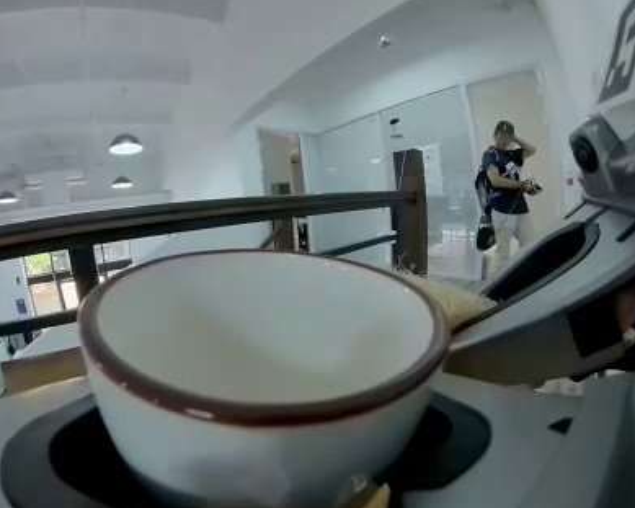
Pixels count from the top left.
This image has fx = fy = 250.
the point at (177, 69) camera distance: 9.5 ft.
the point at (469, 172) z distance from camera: 10.1 ft.
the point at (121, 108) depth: 9.9 ft.
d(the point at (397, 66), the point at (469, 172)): 5.7 ft.
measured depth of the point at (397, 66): 10.0 ft.
